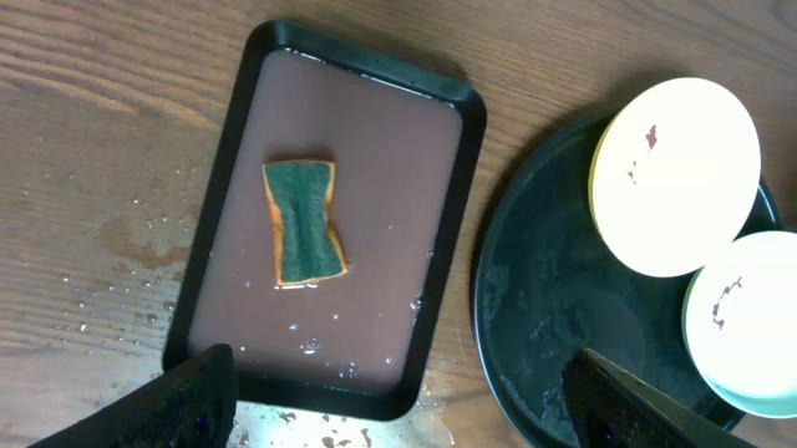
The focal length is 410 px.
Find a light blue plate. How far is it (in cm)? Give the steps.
Position in the image: (747, 316)
Opposite edges: (739, 238), (739, 410)
Size in the image = 410 − 238 = 172 px
True size ≈ 17.4 cm
Distance = focal length × true size ÷ size in the image = 410 × 17.4 ÷ 172 = 41.5 cm
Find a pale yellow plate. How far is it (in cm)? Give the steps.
Position in the image: (674, 174)
Opposite edges: (603, 238), (748, 113)
Size in the image = √((748 − 603)² + (238 − 113)²) = 191 px
True size ≈ 18.8 cm
Distance = focal length × true size ÷ size in the image = 410 × 18.8 ÷ 191 = 40.4 cm
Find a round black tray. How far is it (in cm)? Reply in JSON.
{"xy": [536, 325], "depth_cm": 37.7}
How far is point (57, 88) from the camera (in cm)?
28.9
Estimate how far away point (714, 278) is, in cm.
40.8
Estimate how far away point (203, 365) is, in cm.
8.1
